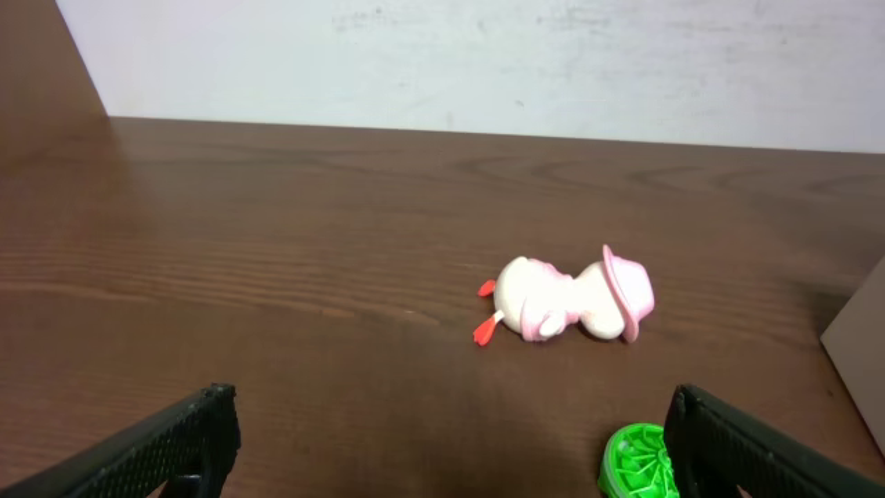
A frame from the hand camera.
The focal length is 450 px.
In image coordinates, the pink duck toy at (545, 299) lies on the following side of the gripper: right.
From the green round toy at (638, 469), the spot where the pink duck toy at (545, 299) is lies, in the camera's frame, 2.8 cm to the left, 7.5 cm up and 8.0 cm forward.
